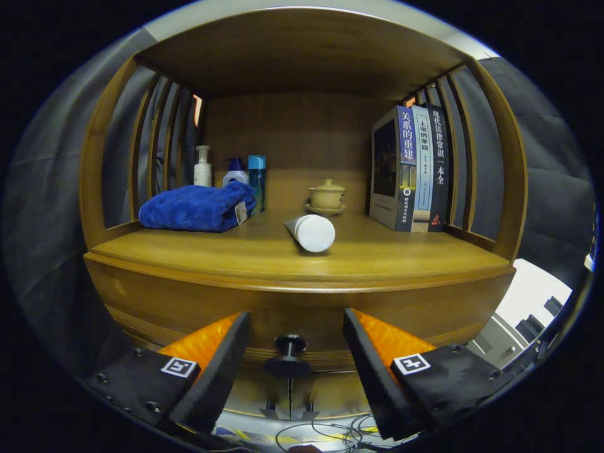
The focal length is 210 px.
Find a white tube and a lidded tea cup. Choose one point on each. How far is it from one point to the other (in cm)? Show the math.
White tube: pixel (311, 232), depth ≈ 19.7 cm
Lidded tea cup: pixel (326, 195), depth ≈ 39.6 cm
Offset in the image plane ≈ 9.5 cm
Depth offset = 39.6 - 19.7 = 19.9 cm
Distance = √(offset in the image plane² + depth offset²) = √(9.5² + 19.9²) = 22.1 cm
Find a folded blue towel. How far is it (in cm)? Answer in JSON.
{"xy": [196, 206], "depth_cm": 25.5}
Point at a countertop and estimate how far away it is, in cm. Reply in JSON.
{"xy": [393, 258], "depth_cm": 18.9}
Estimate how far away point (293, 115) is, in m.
0.44
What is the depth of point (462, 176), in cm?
26.5
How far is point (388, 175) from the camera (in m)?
0.34
